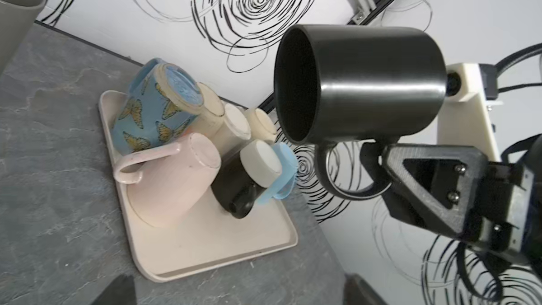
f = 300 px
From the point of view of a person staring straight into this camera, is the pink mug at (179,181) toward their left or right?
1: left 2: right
2
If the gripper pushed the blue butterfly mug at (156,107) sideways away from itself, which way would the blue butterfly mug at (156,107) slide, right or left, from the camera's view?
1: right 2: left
2
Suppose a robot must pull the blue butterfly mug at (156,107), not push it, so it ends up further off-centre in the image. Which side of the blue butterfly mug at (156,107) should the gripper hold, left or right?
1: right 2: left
2
